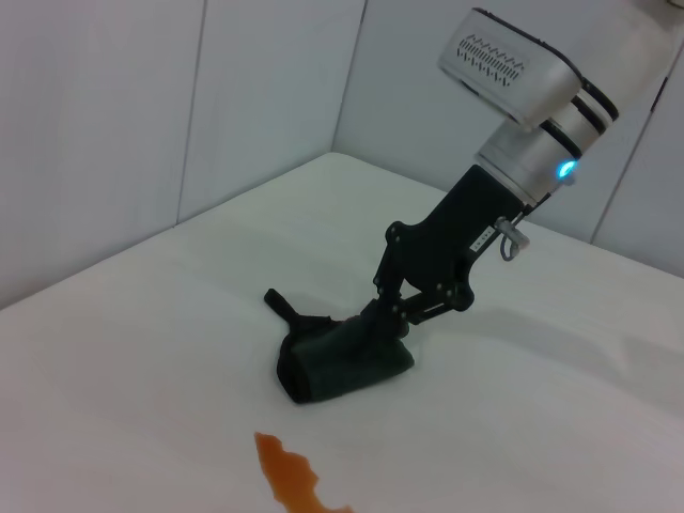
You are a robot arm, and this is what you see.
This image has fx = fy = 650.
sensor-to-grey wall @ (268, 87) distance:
728 millimeters.
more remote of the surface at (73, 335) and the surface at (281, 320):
The surface at (281, 320).
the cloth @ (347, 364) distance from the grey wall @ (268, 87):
368 millimeters.
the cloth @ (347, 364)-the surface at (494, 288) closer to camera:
The cloth @ (347, 364).
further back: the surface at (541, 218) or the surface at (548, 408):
The surface at (541, 218).
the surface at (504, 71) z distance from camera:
399 millimeters.
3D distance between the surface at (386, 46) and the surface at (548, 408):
560 millimeters.
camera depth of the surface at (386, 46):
898 millimeters.
